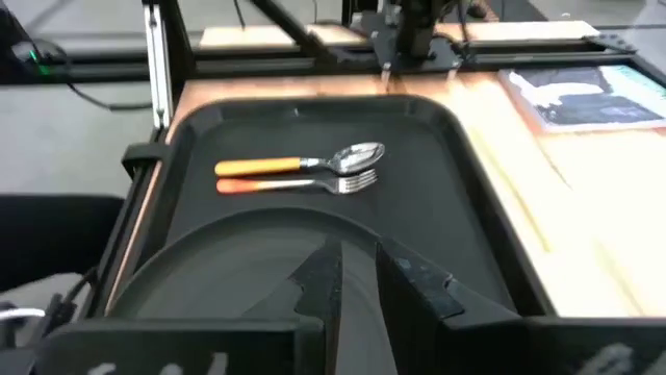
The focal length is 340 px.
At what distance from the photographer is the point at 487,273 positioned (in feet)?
1.009

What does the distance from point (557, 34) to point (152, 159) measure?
2.307ft

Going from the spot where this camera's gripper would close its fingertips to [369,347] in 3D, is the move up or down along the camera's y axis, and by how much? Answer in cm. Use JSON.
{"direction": "down", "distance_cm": 10.2}

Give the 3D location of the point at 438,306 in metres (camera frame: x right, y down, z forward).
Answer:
(0.020, 0.022, 0.062)

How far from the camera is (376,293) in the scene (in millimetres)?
282

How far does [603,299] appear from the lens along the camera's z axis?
29.7cm

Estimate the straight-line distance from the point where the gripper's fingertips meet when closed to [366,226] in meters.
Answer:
0.231

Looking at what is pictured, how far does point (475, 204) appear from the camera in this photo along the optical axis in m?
0.358

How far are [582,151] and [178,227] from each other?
0.487 meters

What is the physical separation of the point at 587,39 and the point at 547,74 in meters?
0.145

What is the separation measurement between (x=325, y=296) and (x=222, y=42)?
631mm

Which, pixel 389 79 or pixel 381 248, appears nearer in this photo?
pixel 381 248

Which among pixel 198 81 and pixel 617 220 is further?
pixel 198 81

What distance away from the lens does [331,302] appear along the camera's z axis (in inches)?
2.51

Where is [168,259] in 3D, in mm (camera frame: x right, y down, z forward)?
(-141, 61, 289)

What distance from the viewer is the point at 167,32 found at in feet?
1.487

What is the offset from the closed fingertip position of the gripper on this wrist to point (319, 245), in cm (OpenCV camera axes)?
(-2.1, 3.3, 20.4)

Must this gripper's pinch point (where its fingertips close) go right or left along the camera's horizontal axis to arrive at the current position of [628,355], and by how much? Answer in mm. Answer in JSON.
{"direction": "right", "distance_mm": 21}

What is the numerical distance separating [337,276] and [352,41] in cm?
57.8

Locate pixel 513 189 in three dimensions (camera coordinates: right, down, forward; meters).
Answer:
(0.207, -0.001, 0.379)

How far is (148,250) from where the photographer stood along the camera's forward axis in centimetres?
30.3

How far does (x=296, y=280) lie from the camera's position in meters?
0.072

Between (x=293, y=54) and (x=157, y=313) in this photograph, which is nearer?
(x=157, y=313)

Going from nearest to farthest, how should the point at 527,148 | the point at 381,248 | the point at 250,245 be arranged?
the point at 381,248 → the point at 250,245 → the point at 527,148

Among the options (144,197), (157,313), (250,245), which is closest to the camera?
(157,313)

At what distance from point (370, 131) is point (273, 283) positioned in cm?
23.9

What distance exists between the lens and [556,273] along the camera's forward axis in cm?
31.2
